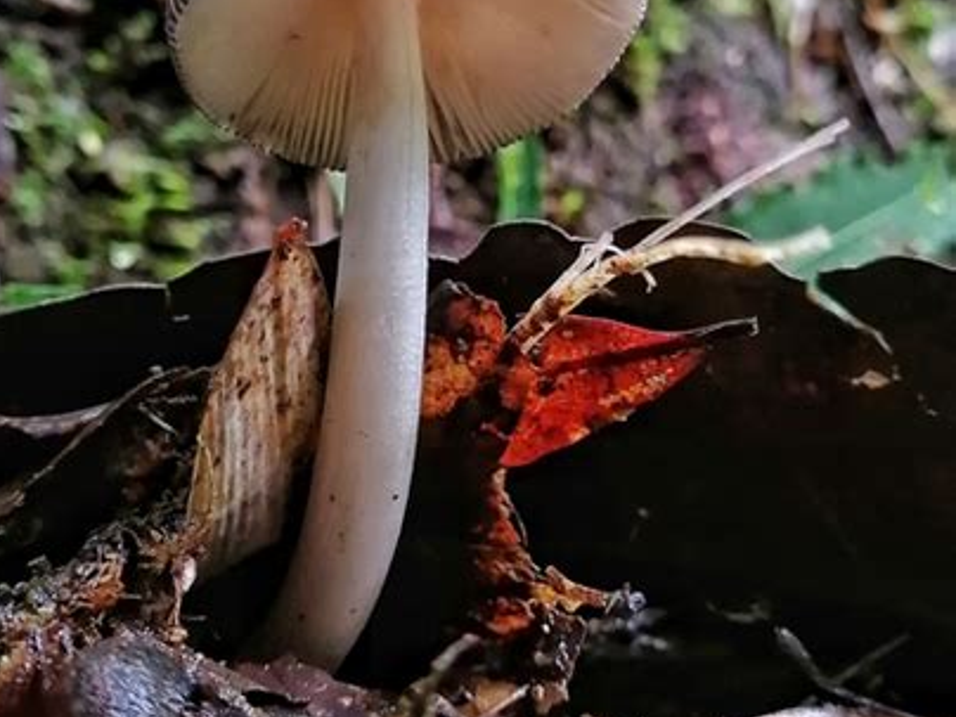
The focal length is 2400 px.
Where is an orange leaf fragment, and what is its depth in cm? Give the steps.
Pixel: (590, 382)
Edge pixels: (500, 460), (711, 330)
Span in the image = √((711 − 500)² + (460 − 330)²) = 248 px
Actual span ≈ 2.7 cm
Depth = focal length × actual span ÷ span in the image = 2400 × 2.7 ÷ 248 = 26.1 cm
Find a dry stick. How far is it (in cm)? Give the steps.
Pixel: (670, 247)
Edge pixels: (509, 332), (848, 126)
Span in the image = √((848 − 509)² + (332 − 126)²) = 397 px
Actual span ≈ 4.2 cm
Depth = focal length × actual span ÷ span in the image = 2400 × 4.2 ÷ 397 = 25.4 cm
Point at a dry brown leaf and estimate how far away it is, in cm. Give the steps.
Pixel: (261, 410)
Edge pixels: (218, 571), (304, 228)
Span in the image = √((304 − 218)² + (571 − 228)²) = 354 px
Actual span ≈ 3.8 cm
Depth = focal length × actual span ÷ span in the image = 2400 × 3.8 ÷ 354 = 25.8 cm
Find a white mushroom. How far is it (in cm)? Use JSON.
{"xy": [382, 91], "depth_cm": 27.0}
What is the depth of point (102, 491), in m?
0.25
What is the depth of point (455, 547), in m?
0.26
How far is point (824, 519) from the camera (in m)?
0.27
